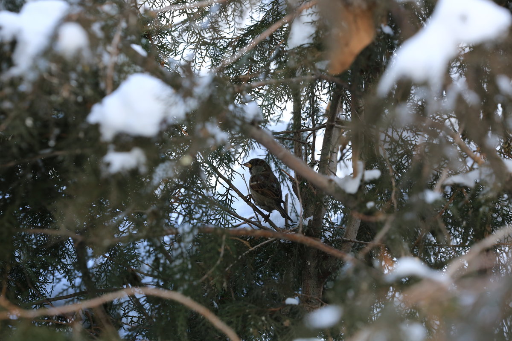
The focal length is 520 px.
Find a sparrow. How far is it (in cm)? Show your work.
Pixel: (265, 187)
Opposite edges: (251, 159), (292, 222)
Size in the image = √((292 - 251)² + (222 - 159)²) = 75 px
True size ≈ 14.0 cm
Distance from the camera = focal length × true size / size in the image = 520 × 14.0 / 75 = 97.1 cm
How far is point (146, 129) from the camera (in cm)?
45.8
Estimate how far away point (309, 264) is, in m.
0.715
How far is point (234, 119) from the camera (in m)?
0.504
